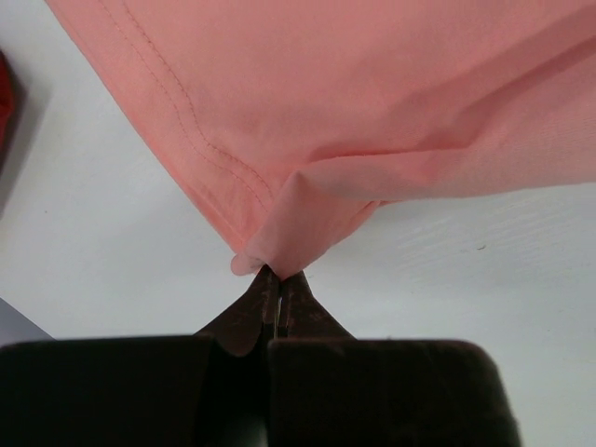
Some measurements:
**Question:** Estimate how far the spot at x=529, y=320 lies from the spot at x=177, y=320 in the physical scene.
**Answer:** 8.0in

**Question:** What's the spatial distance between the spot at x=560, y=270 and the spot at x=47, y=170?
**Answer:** 9.6in

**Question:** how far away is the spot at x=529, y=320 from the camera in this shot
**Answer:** 6.2in

